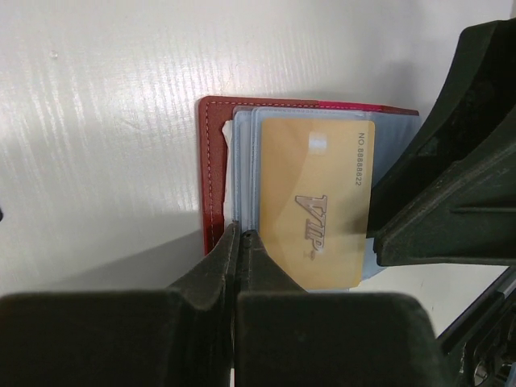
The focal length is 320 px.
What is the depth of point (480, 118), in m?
0.152
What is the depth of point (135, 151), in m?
0.125
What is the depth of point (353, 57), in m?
0.190
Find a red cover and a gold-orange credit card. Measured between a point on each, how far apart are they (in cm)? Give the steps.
Red cover: at (215, 109), depth: about 14.0 cm
Gold-orange credit card: at (316, 160), depth: about 13.9 cm
Offset in the image plane: about 5.0 cm
Depth offset = 14.0 - 13.9 = 0.1 cm
Total distance = sqrt(offset in the image plane^2 + depth offset^2) = sqrt(5.0^2 + 0.1^2) = 5.0 cm
